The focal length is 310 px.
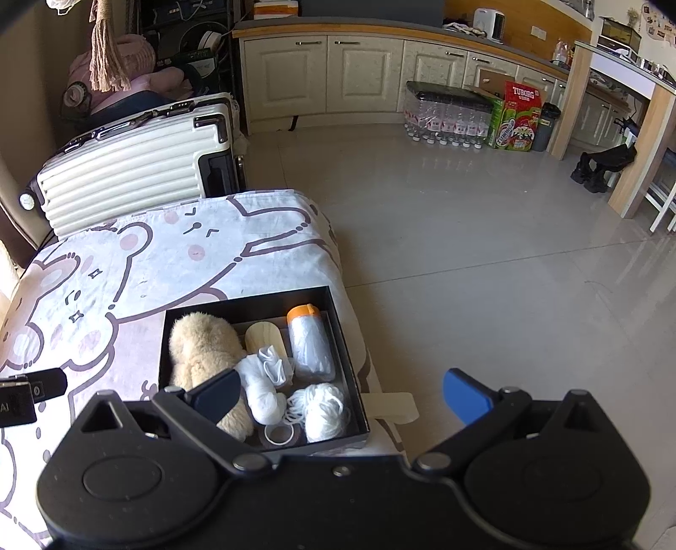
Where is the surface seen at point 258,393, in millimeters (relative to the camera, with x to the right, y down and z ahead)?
(-81, 95, 281)

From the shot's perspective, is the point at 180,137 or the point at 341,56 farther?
the point at 341,56

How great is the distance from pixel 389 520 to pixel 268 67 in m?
1.455

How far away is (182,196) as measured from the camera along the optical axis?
57.5 cm

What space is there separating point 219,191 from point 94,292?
12.89 inches

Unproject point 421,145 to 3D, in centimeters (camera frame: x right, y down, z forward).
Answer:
(34.0, -65.2, 125.0)

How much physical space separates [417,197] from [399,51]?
0.806 m

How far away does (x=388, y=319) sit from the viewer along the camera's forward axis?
638 mm

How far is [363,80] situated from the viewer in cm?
119.5

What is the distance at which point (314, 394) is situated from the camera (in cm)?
29.3

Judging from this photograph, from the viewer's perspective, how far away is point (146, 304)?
41.5 cm

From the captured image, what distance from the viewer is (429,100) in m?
1.098

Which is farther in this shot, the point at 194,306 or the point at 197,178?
the point at 197,178

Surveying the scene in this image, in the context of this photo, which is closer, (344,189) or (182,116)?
(182,116)

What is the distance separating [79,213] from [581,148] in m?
2.612

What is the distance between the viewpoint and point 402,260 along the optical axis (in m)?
0.752

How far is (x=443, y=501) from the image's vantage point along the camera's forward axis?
0.045 meters
